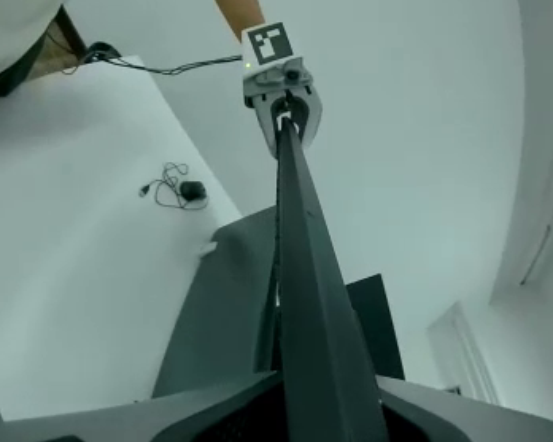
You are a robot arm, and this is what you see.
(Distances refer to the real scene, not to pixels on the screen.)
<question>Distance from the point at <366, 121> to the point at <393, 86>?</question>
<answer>about 0.25 m</answer>
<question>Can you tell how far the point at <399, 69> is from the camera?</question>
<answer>about 1.11 m</answer>
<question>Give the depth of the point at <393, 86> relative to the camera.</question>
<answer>about 1.17 m</answer>
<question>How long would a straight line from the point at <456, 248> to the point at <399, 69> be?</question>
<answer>about 1.65 m</answer>
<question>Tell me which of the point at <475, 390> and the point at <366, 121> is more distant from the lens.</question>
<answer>the point at <475, 390></answer>
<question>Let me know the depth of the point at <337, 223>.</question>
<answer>about 1.74 m</answer>
